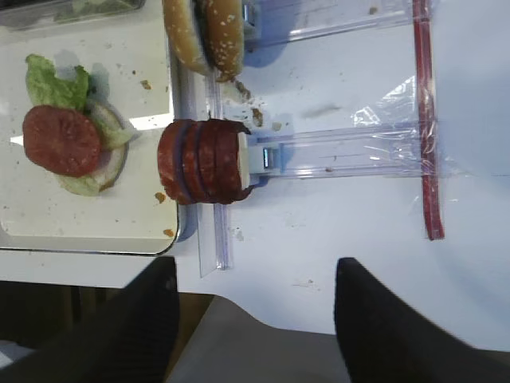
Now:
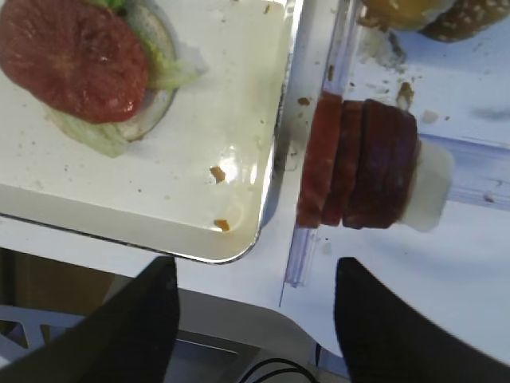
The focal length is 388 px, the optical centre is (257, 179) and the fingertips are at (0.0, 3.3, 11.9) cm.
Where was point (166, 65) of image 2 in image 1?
[110, 133]
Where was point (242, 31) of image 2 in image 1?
[156, 105]
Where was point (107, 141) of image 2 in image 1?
[85, 186]
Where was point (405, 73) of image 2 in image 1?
[253, 103]
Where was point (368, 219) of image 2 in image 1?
[219, 188]
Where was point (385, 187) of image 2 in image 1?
[216, 163]
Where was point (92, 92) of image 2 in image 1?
[73, 158]
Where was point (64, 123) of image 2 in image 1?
[64, 182]
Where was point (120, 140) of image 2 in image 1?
[95, 185]
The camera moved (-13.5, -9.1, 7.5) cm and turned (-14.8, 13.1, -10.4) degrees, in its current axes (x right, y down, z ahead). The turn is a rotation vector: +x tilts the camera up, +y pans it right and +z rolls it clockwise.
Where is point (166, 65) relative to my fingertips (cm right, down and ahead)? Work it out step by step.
In image 1: (110, 133)
Lens distortion: small
Corrected for the turn = (110, 133) rotated by (14.8, -13.1, 10.4) degrees = (3, -30)
Disparity in x = 3 - 166 = -163 px
Pixels from centre = 3 - 257 = -254 px
Depth = (focal length × move right - pixels from centre × move ahead) / disparity = (388 × (-13.5) - (-254) × 7.5) / (-163) = (-5238 - (-1905)) / (-163) = -3333 / (-163) = 20.4 cm
Right of the camera = (x - centre x) × depth / focal length = (166 - 257) × 20.4 / 388 = -4.8 cm
Down from the camera = (y - centre y) × depth / focal length = (65 - 179) × 20.4 / 388 = -6.0 cm
From the fingertips = (right, down, depth) - fingertips = (-4.8, -6.0, 20.4) - (0.0, 3.3, 11.9) = (-4.8, -9.3, 8.5) cm
Would the fingertips close on that exact spot? no
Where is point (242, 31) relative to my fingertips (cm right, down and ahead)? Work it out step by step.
In image 1: (156, 105)
Lens distortion: small
Corrected for the turn = (156, 105) rotated by (14.8, -13.1, 10.4) degrees = (66, -50)
Disparity in x = 66 - 242 = -176 px
Pixels from centre = 66 - 257 = -191 px
Depth = (focal length × move right - pixels from centre × move ahead) / disparity = (388 × (-13.5) - (-191) × 7.5) / (-176) = (-5238 - (-1432.5)) / (-176) = -3805.5 / (-176) = 21.6 cm
Right of the camera = (x - centre x) × depth / focal length = (242 - 257) × 21.6 / 388 = -0.8 cm
Down from the camera = (y - centre y) × depth / focal length = (31 - 179) × 21.6 / 388 = -8.2 cm
From the fingertips = (right, down, depth) - fingertips = (-0.8, -8.2, 21.6) - (0.0, 3.3, 11.9) = (-0.8, -11.5, 9.7) cm
Would the fingertips close on that exact spot? no
